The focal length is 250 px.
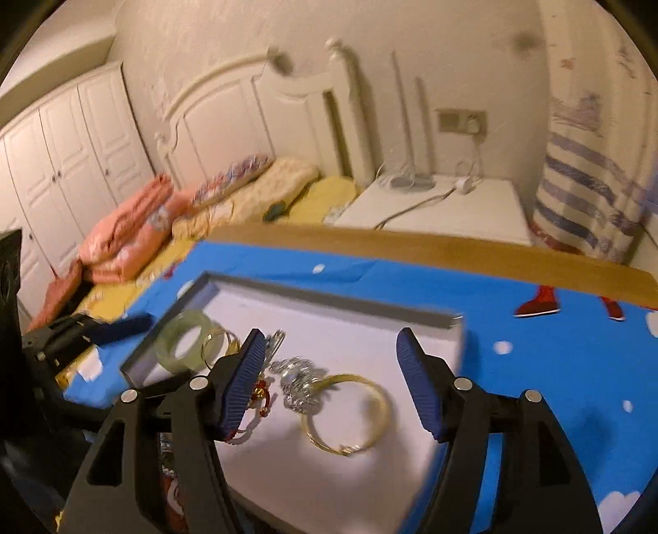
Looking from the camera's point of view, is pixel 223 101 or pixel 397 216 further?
pixel 223 101

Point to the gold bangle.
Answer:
(346, 415)

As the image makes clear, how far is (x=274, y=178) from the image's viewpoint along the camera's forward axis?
2.924 feet

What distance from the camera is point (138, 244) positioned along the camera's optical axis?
0.84 metres

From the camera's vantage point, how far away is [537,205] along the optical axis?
0.47 meters

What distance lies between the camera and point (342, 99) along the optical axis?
735 mm

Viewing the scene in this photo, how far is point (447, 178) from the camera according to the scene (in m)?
0.78

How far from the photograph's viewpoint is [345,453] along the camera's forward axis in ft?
0.43

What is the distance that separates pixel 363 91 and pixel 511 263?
829 millimetres

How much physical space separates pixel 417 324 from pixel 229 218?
75.0 centimetres

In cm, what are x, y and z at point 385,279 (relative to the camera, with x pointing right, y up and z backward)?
(5.3, -0.7, -24.6)

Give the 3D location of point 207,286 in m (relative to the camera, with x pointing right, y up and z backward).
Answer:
(-0.157, -0.018, -0.296)

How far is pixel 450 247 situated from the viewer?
0.882 ft

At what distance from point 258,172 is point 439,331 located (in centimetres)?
92.5

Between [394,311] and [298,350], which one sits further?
[298,350]

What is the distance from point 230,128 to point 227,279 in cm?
113.5

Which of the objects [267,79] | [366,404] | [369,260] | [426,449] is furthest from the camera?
[267,79]

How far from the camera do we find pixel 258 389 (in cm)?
18.3
